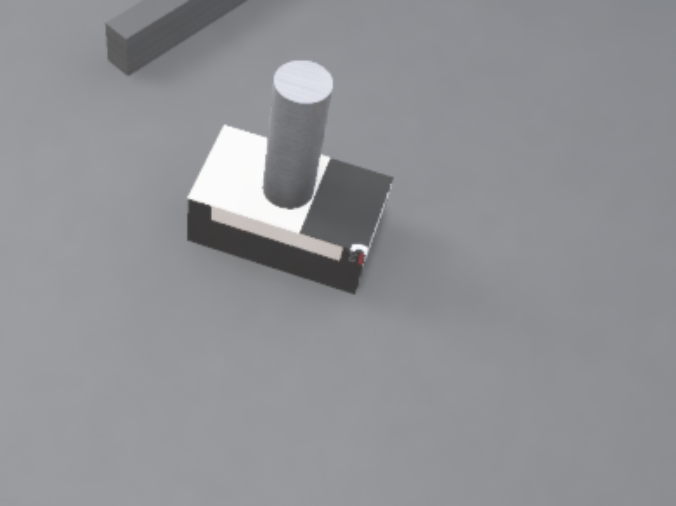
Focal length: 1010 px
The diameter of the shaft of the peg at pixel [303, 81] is 19 millimeters.
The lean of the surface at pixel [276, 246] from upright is 0 deg.
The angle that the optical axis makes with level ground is 53 deg.
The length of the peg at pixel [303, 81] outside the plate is 53 millimeters.
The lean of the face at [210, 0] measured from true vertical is 0 deg.
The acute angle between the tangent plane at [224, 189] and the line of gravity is 90 deg.
